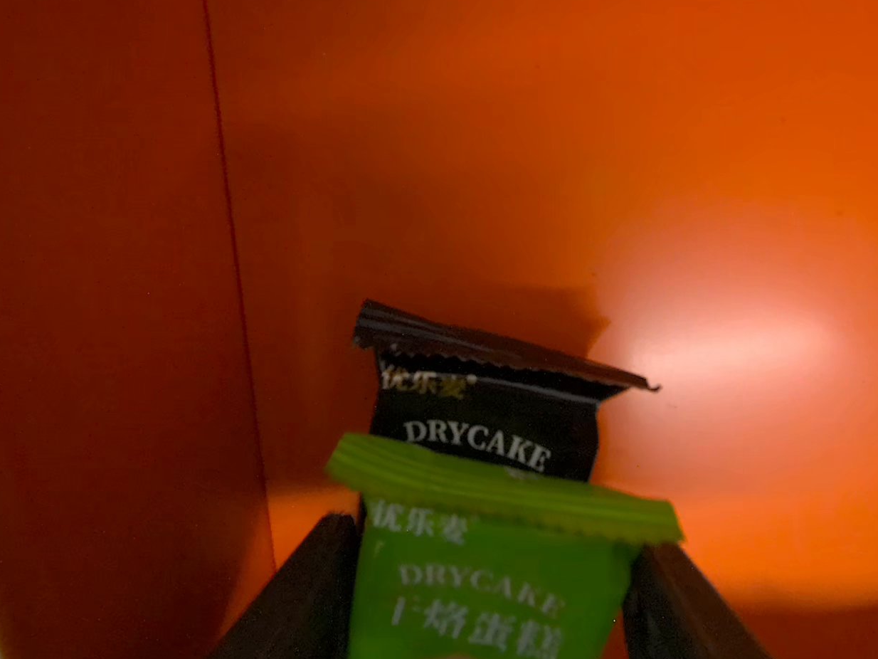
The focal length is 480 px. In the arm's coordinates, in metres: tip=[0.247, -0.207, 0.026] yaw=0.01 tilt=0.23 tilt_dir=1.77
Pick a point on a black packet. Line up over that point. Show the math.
Black packet: at (481, 395)
Spot straight below the gripper: (475, 529)
Gap right in the picture ~ 0.001 m
Gap up in the picture ~ 0.029 m
Picture right, in the arm's axes = (cos(yaw), sin(yaw)) = (cos(0.01), sin(0.01)) = (1.000, 0.010)
Picture up, in the arm's axes = (-sin(yaw), cos(yaw)) = (-0.010, 1.000)
Move = gap right * picture right + gap up * picture up = 0.001 * (1.000, 0.010) + 0.029 * (-0.010, 1.000) = (0.001, 0.029) m
Target = tip + move = (0.247, -0.207) + (0.001, 0.029) = (0.248, -0.178) m
Distance to move = sqrt(0.001**2 + 0.029**2) = 0.029 m
Lined up already (within 0.02 m)? 0.029 >= 0.02, so no
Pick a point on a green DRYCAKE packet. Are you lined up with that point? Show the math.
Green DRYCAKE packet: at (500, 552)
Spot straight below the gripper: (475, 529)
Gap right in the picture ~ 0.005 m
Gap up in the picture ~ 0.013 m (as if seen from straight overhead; perspective puts the point's pixel below the landing spot)
Picture right, in the arm's axes = (cos(yaw), sin(yaw)) = (cos(0.01), sin(0.01)) = (1.000, 0.010)
Picture up, in the arm's axes = (-sin(yaw), cos(yaw)) = (-0.010, 1.000)
Move = gap right * picture right + gap up * picture up = 0.005 * (1.000, 0.010) + 0.013 * (-0.010, 1.000) = (0.005, 0.013) m
Target = tip + move = (0.247, -0.207) + (0.005, 0.013) = (0.252, -0.194) m
Distance to move = sqrt(0.005**2 + 0.013**2) = 0.014 m
Lined up (within 0.02 m)? 0.014 < 0.02, so yes
